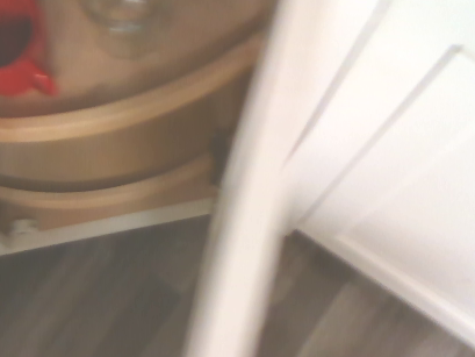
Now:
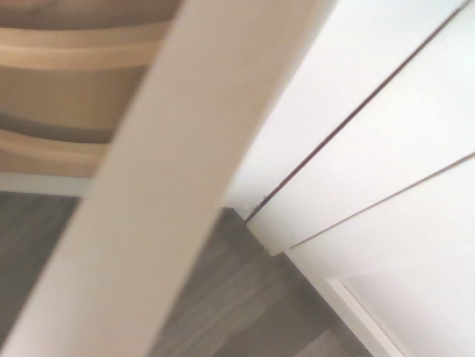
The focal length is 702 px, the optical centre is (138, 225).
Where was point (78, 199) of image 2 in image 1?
[121, 233]
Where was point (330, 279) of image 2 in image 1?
[338, 236]
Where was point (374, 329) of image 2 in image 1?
[383, 265]
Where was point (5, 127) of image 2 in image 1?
[56, 191]
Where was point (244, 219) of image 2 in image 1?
hidden
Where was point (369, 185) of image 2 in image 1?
[349, 149]
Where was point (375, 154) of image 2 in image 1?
[347, 125]
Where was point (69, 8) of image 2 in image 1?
[112, 86]
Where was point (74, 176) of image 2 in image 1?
[117, 215]
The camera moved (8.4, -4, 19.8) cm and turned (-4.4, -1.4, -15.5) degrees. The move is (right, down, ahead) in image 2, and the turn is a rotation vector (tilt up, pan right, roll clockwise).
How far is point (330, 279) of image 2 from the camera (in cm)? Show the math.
Match in image 1: (338, 236)
Lens distortion: small
Without the rotation = (338, 236) rotated by (4.4, 1.4, 15.5) degrees = (353, 238)
Parallax in y = 238 - 279 = -41 px
Pixels from centre = 238 - 225 = 13 px
Depth = (focal length * move down - pixels from centre * move ahead) / parallax = (702 * (-4) - 13 * 19.8) / (-41) = (-2808 - 257.4) / (-41) = -3065.4 / (-41) = 74.8 cm
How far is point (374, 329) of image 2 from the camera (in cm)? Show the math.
Match in image 1: (383, 265)
Lens distortion: small
Without the rotation = (383, 265) rotated by (4.4, 1.4, 15.5) degrees = (388, 278)
Parallax in y = 278 - 329 = -51 px
Pixels from centre = 278 - 225 = 53 px
Depth = (focal length * move down - pixels from centre * move ahead) / parallax = (702 * (-4) - 53 * 19.8) / (-51) = (-2808 - 1049.4) / (-51) = -3857.4 / (-51) = 75.6 cm
